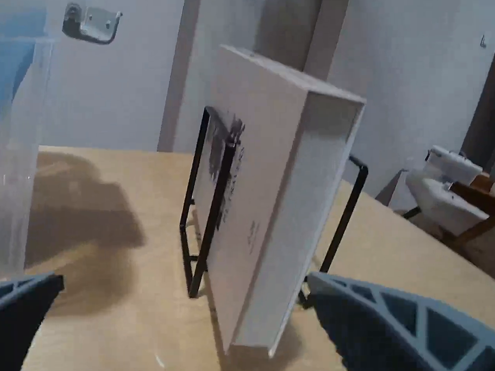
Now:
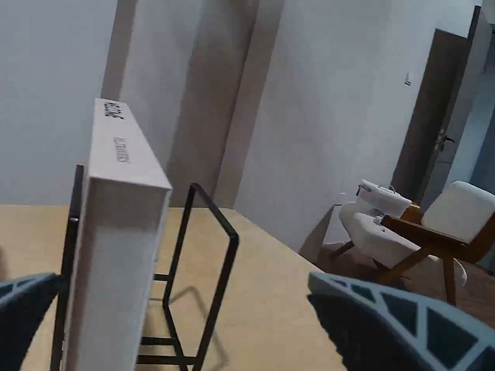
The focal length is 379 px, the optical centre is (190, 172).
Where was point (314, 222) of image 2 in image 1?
[379, 187]
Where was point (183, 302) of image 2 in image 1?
hidden
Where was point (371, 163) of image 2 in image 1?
[443, 127]
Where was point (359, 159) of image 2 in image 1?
[430, 122]
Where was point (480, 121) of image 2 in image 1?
out of view
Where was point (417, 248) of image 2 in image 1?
[485, 217]
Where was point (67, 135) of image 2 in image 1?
[142, 92]
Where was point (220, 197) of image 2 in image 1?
hidden
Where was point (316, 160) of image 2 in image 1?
[386, 123]
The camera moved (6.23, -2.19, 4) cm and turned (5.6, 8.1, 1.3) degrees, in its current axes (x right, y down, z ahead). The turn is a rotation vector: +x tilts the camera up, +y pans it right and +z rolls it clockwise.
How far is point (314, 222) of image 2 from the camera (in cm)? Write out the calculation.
In image 1: (379, 187)
Lens distortion: too large to triangulate
Depth ≈ 234.0 cm
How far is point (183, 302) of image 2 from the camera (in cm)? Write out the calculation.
In image 1: hidden, so can't triangulate
Depth ≈ 41.1 cm
